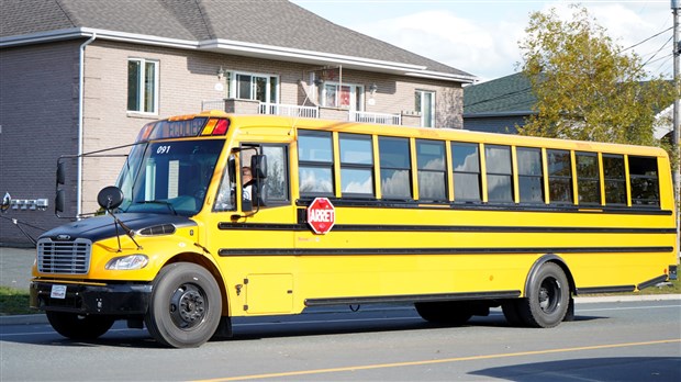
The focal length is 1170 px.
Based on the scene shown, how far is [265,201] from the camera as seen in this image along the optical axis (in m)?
14.2

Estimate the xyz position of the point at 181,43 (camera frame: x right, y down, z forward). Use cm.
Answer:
(-473, -440, 3478)

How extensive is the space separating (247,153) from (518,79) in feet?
135

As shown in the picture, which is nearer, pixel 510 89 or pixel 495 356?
pixel 495 356

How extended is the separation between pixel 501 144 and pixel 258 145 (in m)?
4.70

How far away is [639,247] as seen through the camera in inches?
758

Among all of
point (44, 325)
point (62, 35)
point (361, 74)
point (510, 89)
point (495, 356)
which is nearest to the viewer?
point (495, 356)

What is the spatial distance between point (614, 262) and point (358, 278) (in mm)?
5567

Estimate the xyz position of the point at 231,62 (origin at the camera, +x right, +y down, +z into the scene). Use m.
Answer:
(-3.43, -4.06, 36.69)

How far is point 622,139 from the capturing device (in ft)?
109

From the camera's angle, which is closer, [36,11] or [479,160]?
[479,160]

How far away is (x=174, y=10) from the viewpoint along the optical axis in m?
36.8

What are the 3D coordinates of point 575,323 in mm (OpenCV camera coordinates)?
(3760, 2122, 18719)

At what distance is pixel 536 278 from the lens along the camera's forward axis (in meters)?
17.5

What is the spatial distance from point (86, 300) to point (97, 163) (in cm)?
2104

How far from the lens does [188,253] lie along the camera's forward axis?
528 inches

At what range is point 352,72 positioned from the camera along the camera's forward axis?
39.9 meters

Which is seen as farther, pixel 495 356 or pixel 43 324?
pixel 43 324

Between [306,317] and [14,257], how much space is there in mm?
12861

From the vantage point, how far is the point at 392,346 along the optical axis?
46.5 feet

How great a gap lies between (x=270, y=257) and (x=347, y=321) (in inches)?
186

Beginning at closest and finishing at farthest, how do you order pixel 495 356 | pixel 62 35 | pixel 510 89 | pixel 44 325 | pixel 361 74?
1. pixel 495 356
2. pixel 44 325
3. pixel 62 35
4. pixel 361 74
5. pixel 510 89

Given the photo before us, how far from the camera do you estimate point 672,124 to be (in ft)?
122
